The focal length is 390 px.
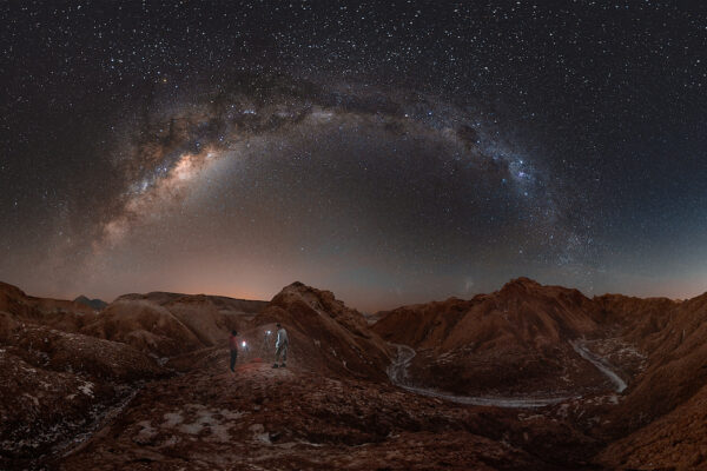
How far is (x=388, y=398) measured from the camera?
72.9ft

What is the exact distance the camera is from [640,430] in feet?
61.1

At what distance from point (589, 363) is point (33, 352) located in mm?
66418

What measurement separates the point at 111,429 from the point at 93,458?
15.9 ft

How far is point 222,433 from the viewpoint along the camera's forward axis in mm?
16375

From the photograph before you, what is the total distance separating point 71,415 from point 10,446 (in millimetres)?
3756

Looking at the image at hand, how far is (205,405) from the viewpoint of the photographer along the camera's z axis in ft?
63.8

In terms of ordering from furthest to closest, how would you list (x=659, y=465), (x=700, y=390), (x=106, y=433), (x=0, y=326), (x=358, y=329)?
(x=358, y=329) > (x=0, y=326) > (x=700, y=390) > (x=106, y=433) > (x=659, y=465)

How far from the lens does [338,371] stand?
125 feet

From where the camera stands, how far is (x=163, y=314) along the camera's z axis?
55375 millimetres

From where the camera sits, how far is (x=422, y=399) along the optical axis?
23234 millimetres

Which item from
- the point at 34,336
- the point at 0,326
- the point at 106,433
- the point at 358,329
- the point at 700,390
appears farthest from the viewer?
the point at 358,329

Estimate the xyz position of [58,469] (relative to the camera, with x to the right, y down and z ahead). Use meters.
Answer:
(-8.68, 6.88, 11.33)

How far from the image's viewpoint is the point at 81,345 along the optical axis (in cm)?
2873

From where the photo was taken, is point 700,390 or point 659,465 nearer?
point 659,465

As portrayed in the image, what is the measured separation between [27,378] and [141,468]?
39.8 ft

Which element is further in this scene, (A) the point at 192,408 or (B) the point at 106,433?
(A) the point at 192,408

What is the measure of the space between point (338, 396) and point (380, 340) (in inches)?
2285

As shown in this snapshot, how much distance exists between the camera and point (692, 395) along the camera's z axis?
20312mm

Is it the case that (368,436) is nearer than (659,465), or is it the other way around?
(659,465)

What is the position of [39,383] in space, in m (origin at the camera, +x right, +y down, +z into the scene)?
(-15.61, 7.35, 19.14)

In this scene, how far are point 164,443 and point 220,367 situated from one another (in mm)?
12437

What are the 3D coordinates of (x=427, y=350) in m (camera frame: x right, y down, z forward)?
(15.13, 23.61, 79.12)
